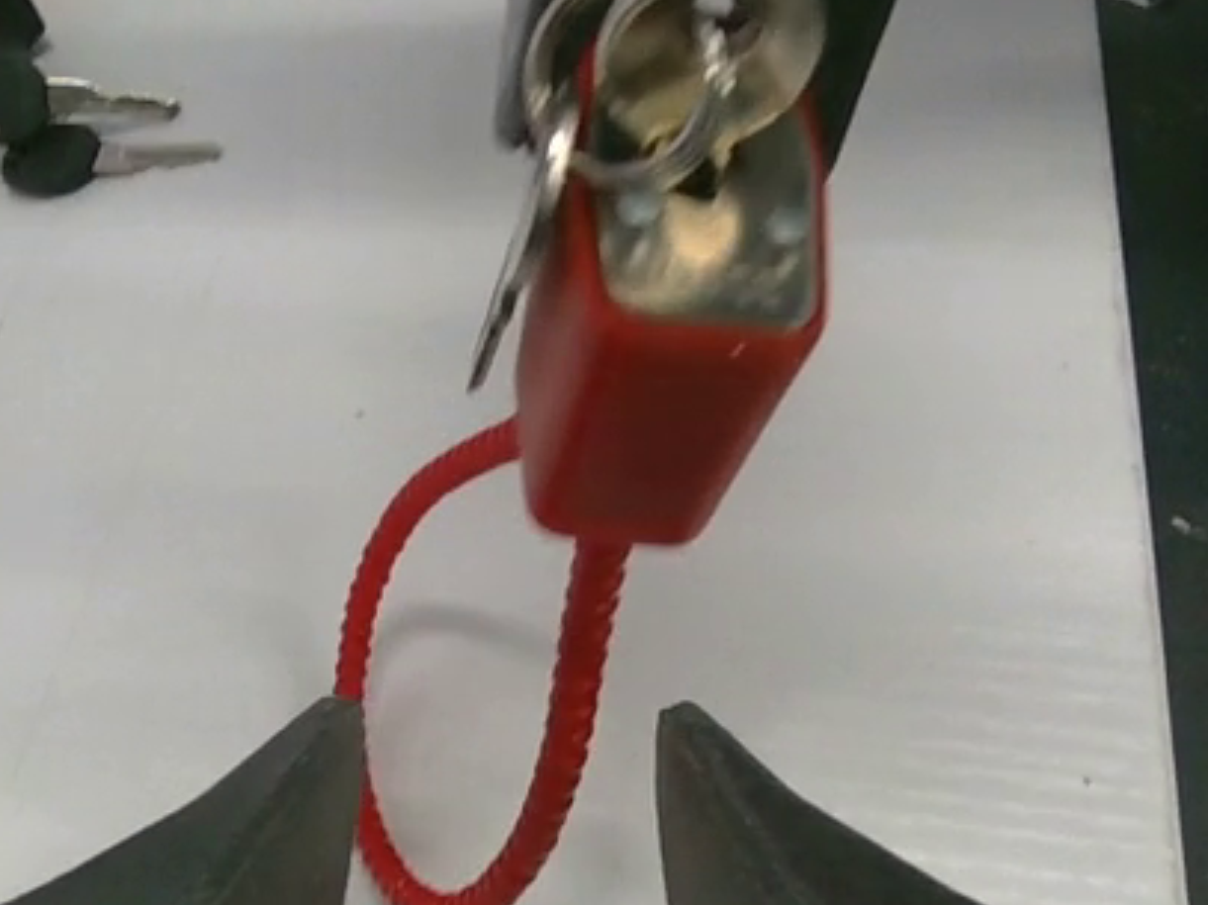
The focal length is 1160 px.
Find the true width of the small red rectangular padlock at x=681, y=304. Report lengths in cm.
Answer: Something like 2.2 centimeters.
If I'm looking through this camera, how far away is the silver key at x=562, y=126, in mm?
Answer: It's roughly 77 millimeters from the lens.
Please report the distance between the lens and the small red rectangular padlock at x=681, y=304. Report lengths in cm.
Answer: 7.6 centimeters.
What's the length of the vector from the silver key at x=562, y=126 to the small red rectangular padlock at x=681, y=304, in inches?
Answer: Around 0.6 inches.
